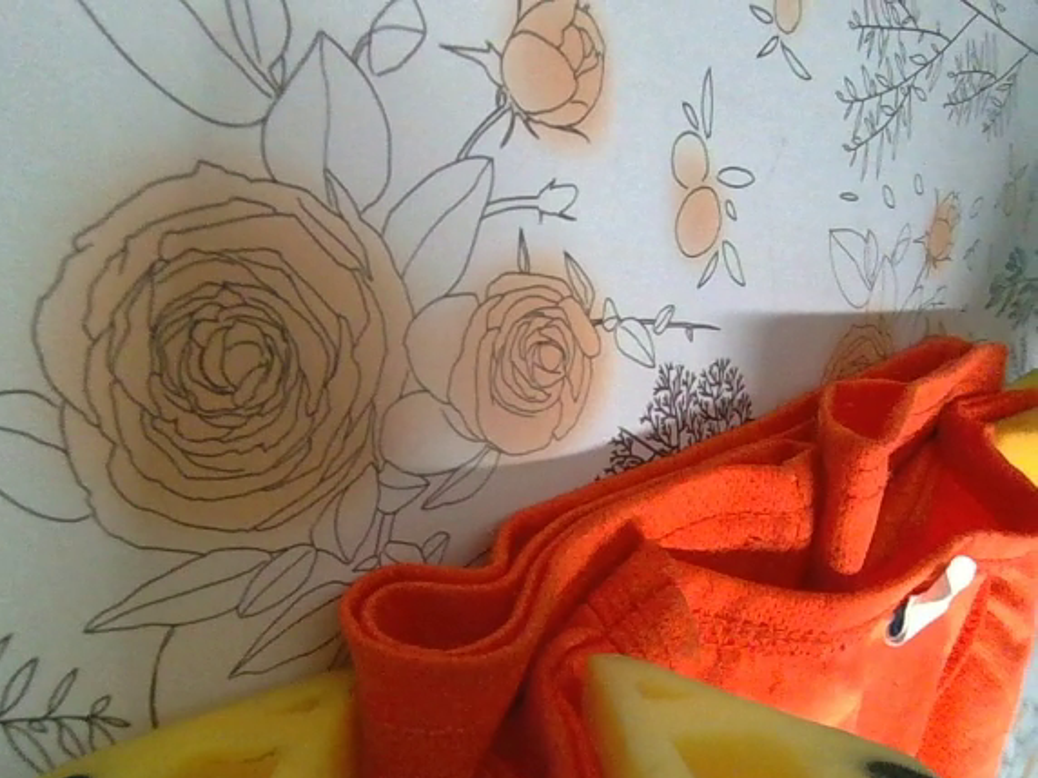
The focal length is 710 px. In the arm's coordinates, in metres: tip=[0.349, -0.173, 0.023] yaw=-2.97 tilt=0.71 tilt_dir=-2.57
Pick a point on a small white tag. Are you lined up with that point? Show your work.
Small white tag: pixel (926, 606)
Going straight down, the gripper lands at: (477, 694)
Error right in the image ≈ 0.103 m
Error up in the image ≈ -0.012 m, ignoring height (the point only appears above the landing spot because of the viewpoint)
Image right, in the arm's axes = (cos(yaw), sin(yaw)) = (cos(-2.97), sin(-2.97)) = (-0.985, -0.171)
Image up, in the arm's axes = (-sin(yaw), cos(yaw)) = (0.171, -0.985)
Move = error right * image right + error up * image up = 0.103 * (-0.985, -0.171) + (-0.012) * (0.171, -0.985) = (-0.104, -0.006) m
Target = tip + move = (0.349, -0.173) + (-0.104, -0.006) = (0.245, -0.179) m
Length of the move = sqrt((-0.104)^2 + (-0.006)^2) = 0.104 m
Lined up (within 0.02 m)? 0.104 >= 0.02, so no
